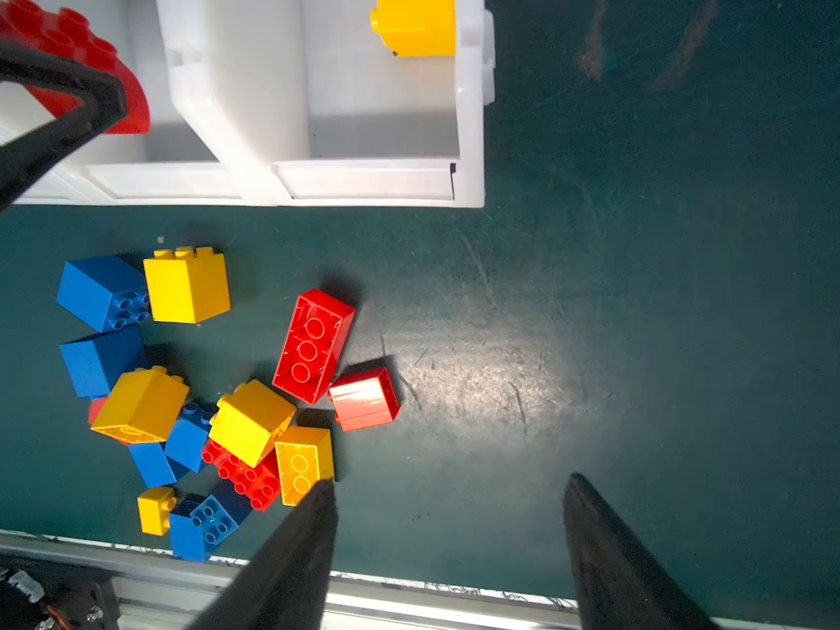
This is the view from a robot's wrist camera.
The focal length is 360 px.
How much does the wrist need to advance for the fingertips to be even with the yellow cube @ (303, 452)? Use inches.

around 4.6 inches

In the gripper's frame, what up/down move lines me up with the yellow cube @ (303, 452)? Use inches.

down: 4.5 inches

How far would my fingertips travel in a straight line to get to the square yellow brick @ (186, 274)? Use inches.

around 8.5 inches

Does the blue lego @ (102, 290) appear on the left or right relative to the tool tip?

left

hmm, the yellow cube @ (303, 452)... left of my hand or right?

left

